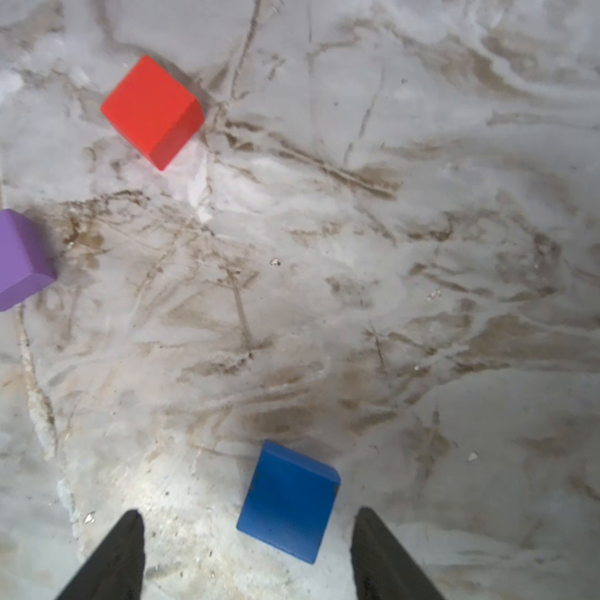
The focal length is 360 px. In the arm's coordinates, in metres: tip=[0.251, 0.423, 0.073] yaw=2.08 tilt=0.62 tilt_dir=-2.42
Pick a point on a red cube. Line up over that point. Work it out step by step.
Red cube: at (154, 111)
Spot straight below the gripper: (260, 485)
Gap right in the picture ≈ -0.042 m
Gap up in the picture ≈ 0.136 m
Picture right, in the arm's axes = (cos(yaw), sin(yaw)) = (cos(2.08), sin(2.08)) = (-0.487, 0.873)
Picture up, in the arm's axes = (-sin(yaw), cos(yaw)) = (-0.873, -0.487)
Move = gap right × picture right + gap up × picture up = -0.042 × (-0.487, 0.873) + 0.136 × (-0.873, -0.487) = (-0.098, -0.103) m
Goal = tip + move = (0.251, 0.423) + (-0.098, -0.103) = (0.153, 0.320) m
Length of the move = √((-0.098)² + (-0.103)²) = 0.142 m
Already lined up (within 0.02 m)? 0.142 ≥ 0.02, so no
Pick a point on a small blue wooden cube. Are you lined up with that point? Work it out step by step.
Small blue wooden cube: at (287, 507)
Spot straight below the gripper: (260, 485)
Gap right in the picture ≈ 0.010 m
Gap up in the picture ≈ -0.008 m
Picture right, in the arm's axes = (cos(yaw), sin(yaw)) = (cos(2.08), sin(2.08)) = (-0.487, 0.873)
Picture up, in the arm's axes = (-sin(yaw), cos(yaw)) = (-0.873, -0.487)
Move = gap right × picture right + gap up × picture up = 0.010 × (-0.487, 0.873) + (-0.008) × (-0.873, -0.487) = (0.002, 0.013) m
Goal = tip + move = (0.251, 0.423) + (0.002, 0.013) = (0.253, 0.436) m
Length of the move = √(0.002² + 0.013²) = 0.013 m
Lined up (within 0.02 m)? 0.013 < 0.02, so yes
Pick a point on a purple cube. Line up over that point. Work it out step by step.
Purple cube: at (6, 266)
Spot straight below the gripper: (260, 485)
Gap right in the picture ≈ -0.103 m
Gap up in the picture ≈ 0.078 m
Picture right, in the arm's axes = (cos(yaw), sin(yaw)) = (cos(2.08), sin(2.08)) = (-0.487, 0.873)
Picture up, in the arm's axes = (-sin(yaw), cos(yaw)) = (-0.873, -0.487)
Move = gap right × picture right + gap up × picture up = -0.103 × (-0.487, 0.873) + 0.078 × (-0.873, -0.487) = (-0.018, -0.128) m
Goal = tip + move = (0.251, 0.423) + (-0.018, -0.128) = (0.233, 0.295) m
Length of the move = √((-0.018)² + (-0.128)²) = 0.129 m
Already lined up (within 0.02 m)? 0.129 ≥ 0.02, so no
